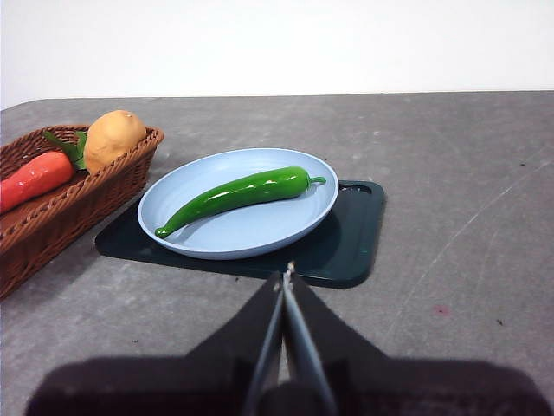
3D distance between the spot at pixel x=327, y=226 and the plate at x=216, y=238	11 cm.
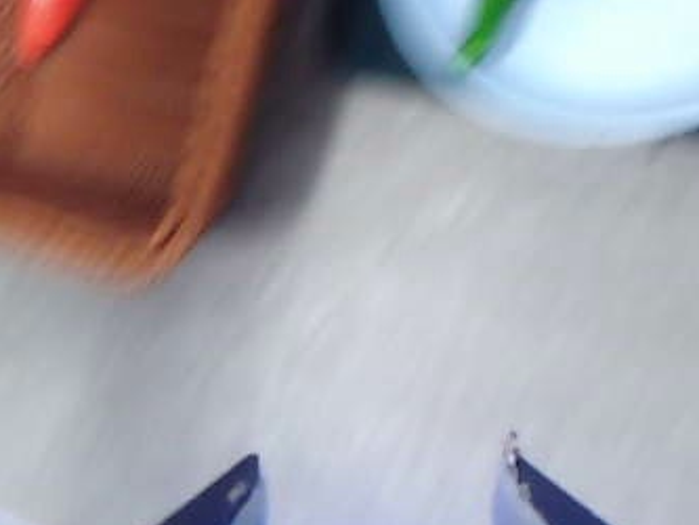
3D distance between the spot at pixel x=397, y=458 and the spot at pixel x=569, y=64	18 cm.
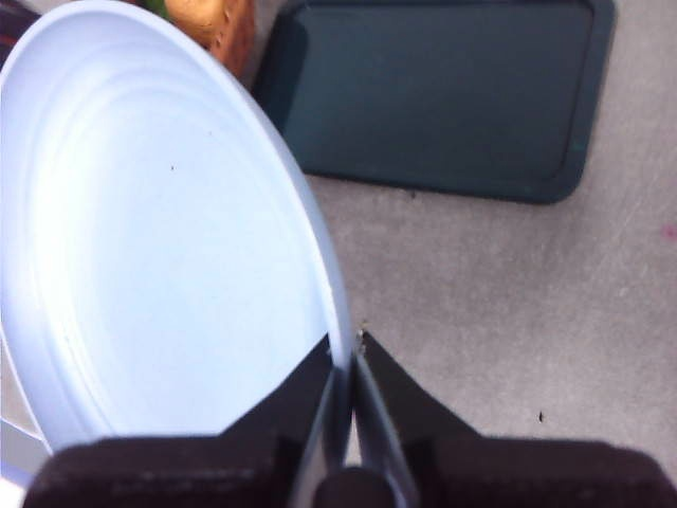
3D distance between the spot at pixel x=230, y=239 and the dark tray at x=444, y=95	25 cm.
